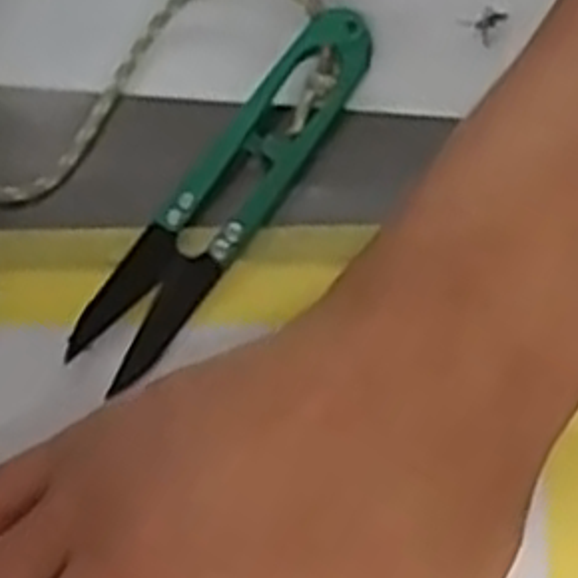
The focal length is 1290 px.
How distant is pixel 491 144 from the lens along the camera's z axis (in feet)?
0.865

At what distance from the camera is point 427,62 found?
0.323 m

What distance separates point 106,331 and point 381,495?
0.091m

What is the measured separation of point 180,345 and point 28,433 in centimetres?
4.1

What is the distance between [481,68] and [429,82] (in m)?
0.013

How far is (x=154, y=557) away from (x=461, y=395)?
6.7 cm

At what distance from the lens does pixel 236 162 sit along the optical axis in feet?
1.046

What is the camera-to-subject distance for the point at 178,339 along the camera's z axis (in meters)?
0.305

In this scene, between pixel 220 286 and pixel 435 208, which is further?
pixel 220 286

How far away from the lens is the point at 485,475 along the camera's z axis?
9.83 inches

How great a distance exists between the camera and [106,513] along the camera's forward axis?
24.2 centimetres

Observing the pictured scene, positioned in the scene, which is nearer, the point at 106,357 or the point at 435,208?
the point at 435,208

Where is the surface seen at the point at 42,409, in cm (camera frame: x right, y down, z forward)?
(-5.7, 2.8, 29.9)

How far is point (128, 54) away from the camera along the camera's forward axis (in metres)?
0.331

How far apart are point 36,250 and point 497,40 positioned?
4.87 inches

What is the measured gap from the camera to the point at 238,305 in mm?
304

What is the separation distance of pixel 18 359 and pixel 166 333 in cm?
3.5

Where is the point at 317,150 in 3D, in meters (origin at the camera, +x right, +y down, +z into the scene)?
(0.007, -0.033, 0.318)

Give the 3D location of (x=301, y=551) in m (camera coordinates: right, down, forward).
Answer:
(0.002, 0.049, 0.237)

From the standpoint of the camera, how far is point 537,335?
0.252m
